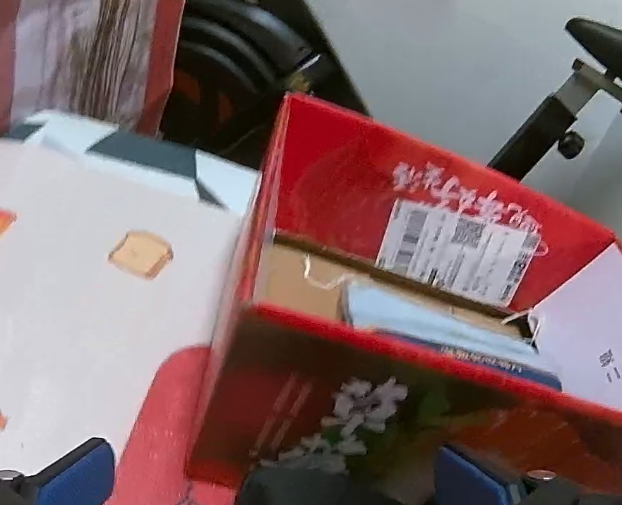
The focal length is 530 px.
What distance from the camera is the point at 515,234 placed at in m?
0.403

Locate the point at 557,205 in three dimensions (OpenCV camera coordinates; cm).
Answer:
(19.7, -4.2, 39.0)

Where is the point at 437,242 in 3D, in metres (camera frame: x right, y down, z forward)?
(0.100, -0.009, 0.409)

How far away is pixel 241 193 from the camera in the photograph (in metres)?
0.480

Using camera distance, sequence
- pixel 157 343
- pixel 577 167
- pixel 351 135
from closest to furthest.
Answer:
pixel 157 343
pixel 351 135
pixel 577 167

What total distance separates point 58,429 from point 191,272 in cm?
15.8

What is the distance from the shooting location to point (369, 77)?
1115mm

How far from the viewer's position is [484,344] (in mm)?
366

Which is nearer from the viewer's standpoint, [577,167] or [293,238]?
[293,238]

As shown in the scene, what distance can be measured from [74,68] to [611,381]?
0.591 m

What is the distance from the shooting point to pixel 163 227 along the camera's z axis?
398 mm

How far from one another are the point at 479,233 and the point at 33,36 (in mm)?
432

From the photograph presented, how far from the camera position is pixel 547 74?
3.424 feet

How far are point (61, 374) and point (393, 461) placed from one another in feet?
0.603

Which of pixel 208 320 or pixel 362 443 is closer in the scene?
pixel 362 443

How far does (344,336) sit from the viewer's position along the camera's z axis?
0.181 meters

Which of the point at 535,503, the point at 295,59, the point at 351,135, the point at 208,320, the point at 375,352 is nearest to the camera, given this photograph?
the point at 535,503

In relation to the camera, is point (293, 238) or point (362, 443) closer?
point (362, 443)

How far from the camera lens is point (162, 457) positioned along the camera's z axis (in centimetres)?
24.9

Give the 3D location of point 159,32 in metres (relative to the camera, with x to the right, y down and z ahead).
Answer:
(-0.203, -0.311, 0.667)

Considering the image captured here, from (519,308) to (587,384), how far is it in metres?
0.108

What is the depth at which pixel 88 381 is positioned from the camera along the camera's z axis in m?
0.268

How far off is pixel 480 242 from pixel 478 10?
81.3 cm
